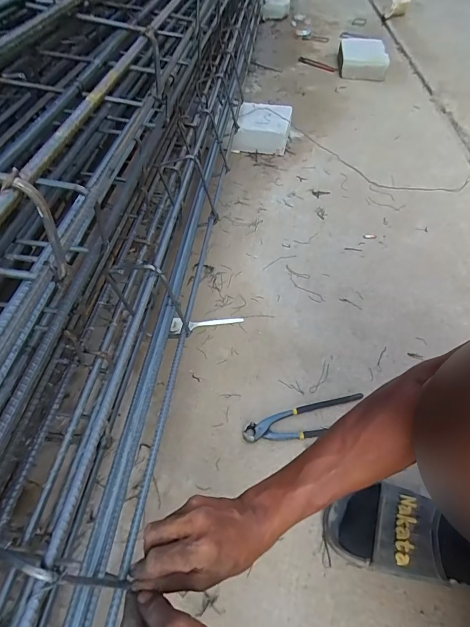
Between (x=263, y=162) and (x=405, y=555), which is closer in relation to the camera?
(x=405, y=555)

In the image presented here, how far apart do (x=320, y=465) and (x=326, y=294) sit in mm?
450

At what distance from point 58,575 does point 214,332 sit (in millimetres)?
486

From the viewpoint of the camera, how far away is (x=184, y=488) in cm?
53.2

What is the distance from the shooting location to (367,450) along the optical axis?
14.25 inches

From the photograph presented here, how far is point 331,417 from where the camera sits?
0.60m

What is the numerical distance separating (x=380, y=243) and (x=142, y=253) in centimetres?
58.1

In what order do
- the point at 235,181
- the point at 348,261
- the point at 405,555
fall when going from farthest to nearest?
the point at 235,181
the point at 348,261
the point at 405,555

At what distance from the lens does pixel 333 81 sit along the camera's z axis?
1.43 meters

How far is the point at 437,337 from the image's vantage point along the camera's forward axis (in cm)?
69.3

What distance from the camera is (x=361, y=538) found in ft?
1.54

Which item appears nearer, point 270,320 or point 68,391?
point 68,391

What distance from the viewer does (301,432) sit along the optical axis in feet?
1.90

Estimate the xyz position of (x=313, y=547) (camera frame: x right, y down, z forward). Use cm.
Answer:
(10.6, 31.5, 48.6)

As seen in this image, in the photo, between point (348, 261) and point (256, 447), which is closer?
point (256, 447)

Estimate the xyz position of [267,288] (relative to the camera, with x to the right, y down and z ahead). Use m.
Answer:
(0.068, -0.052, 0.767)

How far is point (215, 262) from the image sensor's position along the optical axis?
810 mm

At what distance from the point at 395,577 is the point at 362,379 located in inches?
11.16

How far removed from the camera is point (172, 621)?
285mm

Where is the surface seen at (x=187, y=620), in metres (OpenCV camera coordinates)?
(-0.038, 0.242, 0.284)

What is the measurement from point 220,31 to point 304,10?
4.265 feet

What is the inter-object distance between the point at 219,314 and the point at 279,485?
1.333 ft

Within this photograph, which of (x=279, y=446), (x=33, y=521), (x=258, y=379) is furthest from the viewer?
(x=258, y=379)
